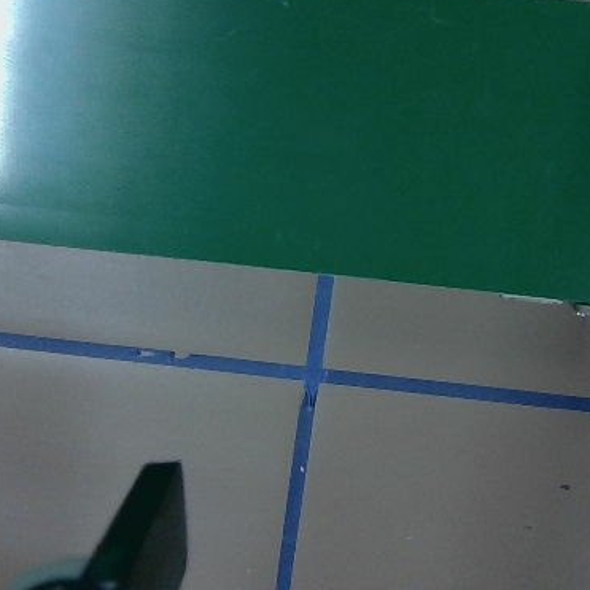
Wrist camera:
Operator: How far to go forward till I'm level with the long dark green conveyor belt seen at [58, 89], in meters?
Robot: about 0.208 meters
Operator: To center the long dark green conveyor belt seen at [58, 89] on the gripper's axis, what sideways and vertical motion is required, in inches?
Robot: left: 6.0 inches, up: 3.6 inches
